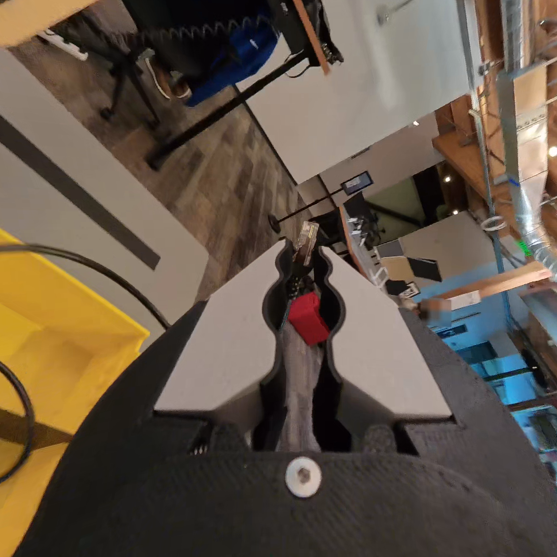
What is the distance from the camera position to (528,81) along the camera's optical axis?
2451 millimetres

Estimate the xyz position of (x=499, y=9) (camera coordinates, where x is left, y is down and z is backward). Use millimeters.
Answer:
(-2441, -2972, -3017)

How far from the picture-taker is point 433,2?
3357 mm

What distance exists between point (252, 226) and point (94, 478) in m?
2.93

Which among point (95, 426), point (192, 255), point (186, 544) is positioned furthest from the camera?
point (192, 255)

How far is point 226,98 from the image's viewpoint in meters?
3.68

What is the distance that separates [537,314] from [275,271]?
487.8 cm

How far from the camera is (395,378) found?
69 millimetres

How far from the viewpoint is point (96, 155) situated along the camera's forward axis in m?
0.64

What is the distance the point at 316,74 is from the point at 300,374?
3.84 metres

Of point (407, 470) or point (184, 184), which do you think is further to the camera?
point (184, 184)

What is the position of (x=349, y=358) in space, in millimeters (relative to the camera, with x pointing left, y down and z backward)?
(-19, 21, -75)

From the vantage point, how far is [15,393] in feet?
1.25

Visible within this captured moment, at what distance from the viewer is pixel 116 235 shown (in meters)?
0.60

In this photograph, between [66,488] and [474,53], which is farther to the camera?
[474,53]

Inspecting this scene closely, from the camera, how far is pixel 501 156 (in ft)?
14.46

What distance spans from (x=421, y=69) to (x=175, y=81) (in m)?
3.31

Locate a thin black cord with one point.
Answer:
(86, 260)
